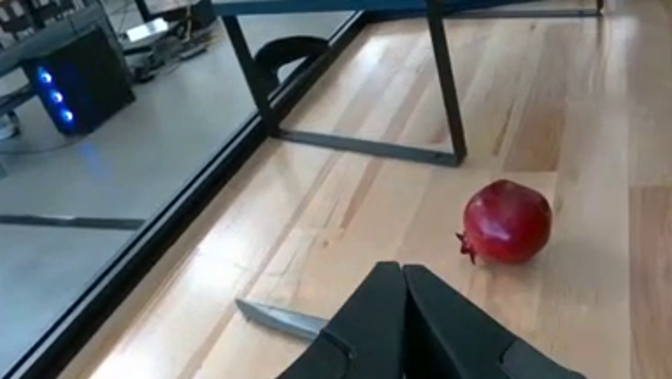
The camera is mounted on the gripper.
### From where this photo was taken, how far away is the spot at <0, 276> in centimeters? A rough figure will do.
229 centimetres

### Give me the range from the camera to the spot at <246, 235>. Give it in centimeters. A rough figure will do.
43 centimetres

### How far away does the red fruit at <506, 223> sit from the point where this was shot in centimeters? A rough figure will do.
30 centimetres

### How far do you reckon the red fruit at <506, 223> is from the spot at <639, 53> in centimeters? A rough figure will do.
31 centimetres

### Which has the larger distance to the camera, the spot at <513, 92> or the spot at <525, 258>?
the spot at <513, 92>

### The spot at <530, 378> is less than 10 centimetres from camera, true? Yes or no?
yes

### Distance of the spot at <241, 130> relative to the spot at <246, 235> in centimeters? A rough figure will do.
16 centimetres

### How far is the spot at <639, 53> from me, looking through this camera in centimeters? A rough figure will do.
51 centimetres

